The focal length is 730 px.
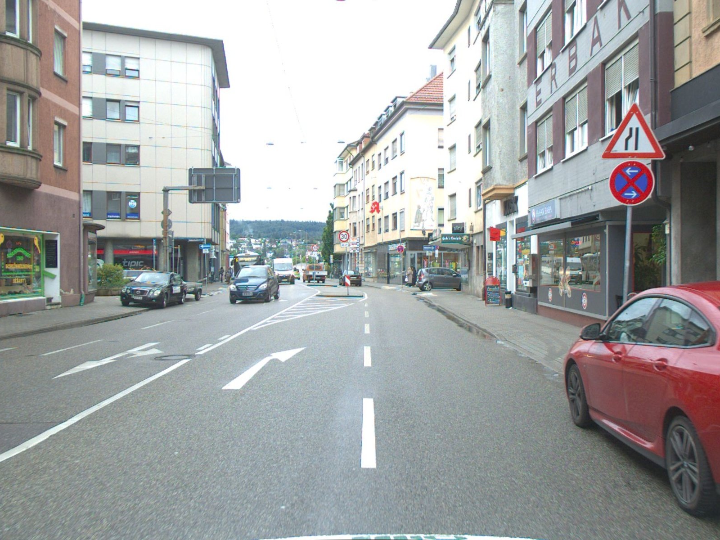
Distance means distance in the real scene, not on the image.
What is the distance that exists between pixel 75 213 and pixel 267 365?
65.3 feet

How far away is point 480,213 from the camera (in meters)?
36.0

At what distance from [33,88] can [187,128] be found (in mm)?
31636

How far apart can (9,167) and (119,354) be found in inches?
486

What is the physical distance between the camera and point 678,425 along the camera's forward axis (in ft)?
16.5

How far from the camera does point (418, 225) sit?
2368 inches

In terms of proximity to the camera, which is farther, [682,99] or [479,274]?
[479,274]

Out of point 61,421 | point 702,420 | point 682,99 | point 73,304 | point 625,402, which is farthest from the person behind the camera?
point 73,304

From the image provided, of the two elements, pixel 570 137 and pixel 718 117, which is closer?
pixel 718 117

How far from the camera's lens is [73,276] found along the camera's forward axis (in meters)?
28.2

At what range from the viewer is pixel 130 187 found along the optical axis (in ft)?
174

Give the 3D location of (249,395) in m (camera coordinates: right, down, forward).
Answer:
(-1.34, 1.46, 8.89)

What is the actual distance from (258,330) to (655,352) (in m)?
12.9

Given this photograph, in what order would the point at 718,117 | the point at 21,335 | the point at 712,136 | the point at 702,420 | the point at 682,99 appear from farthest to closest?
the point at 21,335, the point at 682,99, the point at 712,136, the point at 718,117, the point at 702,420

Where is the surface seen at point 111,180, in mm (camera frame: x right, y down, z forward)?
(-17850, -6143, 52445)

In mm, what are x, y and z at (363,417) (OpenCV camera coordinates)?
(39, 1463, 7572)

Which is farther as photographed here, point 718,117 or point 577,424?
point 718,117

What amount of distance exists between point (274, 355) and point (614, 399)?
7.53m

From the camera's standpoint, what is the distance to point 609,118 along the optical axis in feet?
51.7

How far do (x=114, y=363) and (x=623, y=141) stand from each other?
27.6 ft

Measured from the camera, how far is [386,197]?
71438 millimetres

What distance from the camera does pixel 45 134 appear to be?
2576cm

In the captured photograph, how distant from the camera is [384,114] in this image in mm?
72624
